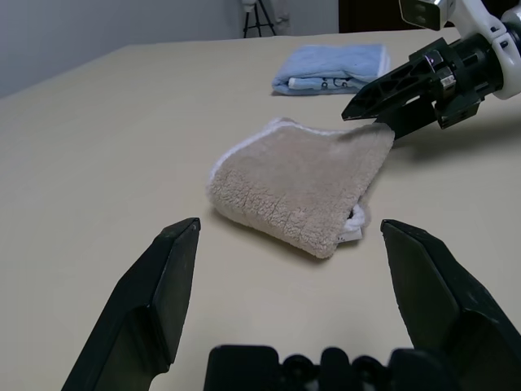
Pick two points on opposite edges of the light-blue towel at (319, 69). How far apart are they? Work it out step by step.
Real span: about 15.6 cm
Endpoints: (279, 70), (388, 69)
Apparent span = sqrt((388 - 279)^2 + (70 - 69)^2) = 109 px
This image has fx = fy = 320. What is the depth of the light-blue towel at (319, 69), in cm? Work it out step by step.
Depth = focal length * real span / apparent span = 320 * 15.6 / 109 = 45.8 cm
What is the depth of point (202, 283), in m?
0.24
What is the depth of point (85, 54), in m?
1.07
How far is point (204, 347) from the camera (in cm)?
20.3
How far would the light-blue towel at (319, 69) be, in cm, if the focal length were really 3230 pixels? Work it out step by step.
Depth = focal length * real span / apparent span = 3230 * 15.6 / 109 = 462.3 cm
